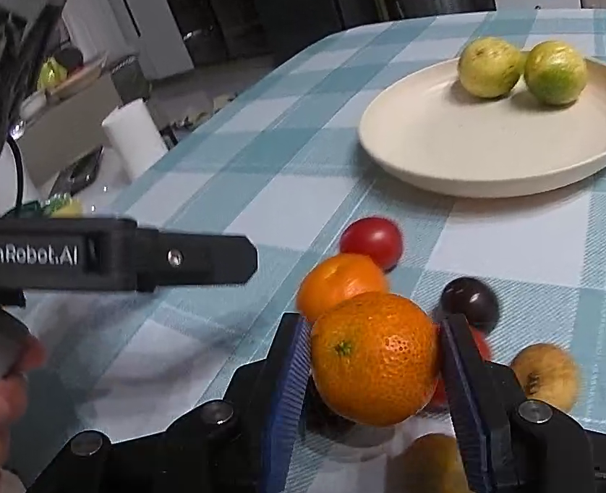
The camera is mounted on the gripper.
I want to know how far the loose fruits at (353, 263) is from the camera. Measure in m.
0.190 metres

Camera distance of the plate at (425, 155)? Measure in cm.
28.6 centimetres

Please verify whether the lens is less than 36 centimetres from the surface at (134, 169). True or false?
False

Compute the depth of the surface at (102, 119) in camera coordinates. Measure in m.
1.161 metres

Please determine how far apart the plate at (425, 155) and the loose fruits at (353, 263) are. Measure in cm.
13.2 centimetres

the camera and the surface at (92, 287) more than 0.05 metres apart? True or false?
True

